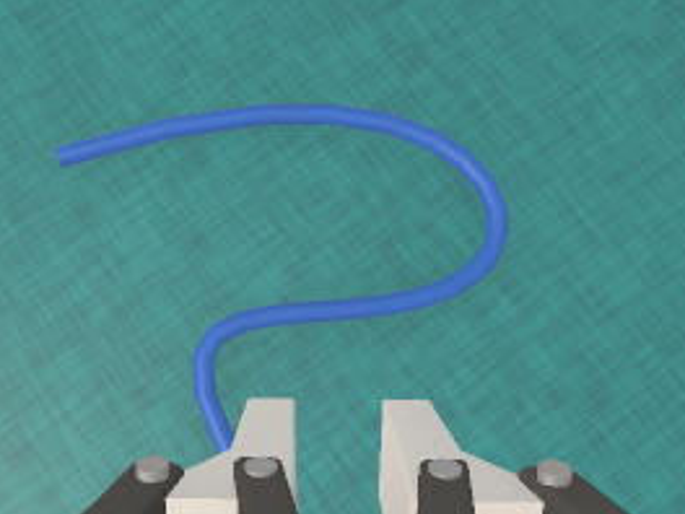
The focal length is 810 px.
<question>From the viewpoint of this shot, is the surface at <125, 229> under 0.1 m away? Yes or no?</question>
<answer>No</answer>
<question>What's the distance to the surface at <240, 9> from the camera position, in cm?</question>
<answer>In this image, the depth of the surface at <240, 9> is roughly 25.8 cm.</answer>
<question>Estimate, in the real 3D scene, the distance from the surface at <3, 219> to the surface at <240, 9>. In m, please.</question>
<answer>A string stretched from the surface at <3, 219> to the surface at <240, 9> would measure 0.099 m.</answer>
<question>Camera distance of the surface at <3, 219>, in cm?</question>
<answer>The range from the camera to the surface at <3, 219> is 23.7 cm.</answer>
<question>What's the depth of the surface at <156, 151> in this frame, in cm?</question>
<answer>The surface at <156, 151> has a depth from the camera of 24.5 cm.</answer>
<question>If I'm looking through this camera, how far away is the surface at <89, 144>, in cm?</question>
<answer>From where the picture was taken, the surface at <89, 144> is about 23.8 cm away.</answer>
